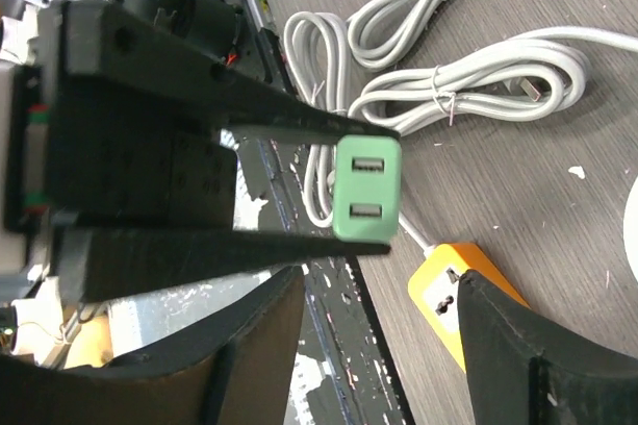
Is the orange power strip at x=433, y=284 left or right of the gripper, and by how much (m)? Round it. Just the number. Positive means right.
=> 0.03
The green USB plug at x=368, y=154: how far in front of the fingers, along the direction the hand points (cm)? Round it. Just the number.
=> 5
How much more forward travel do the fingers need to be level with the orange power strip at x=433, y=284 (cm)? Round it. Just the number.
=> 8
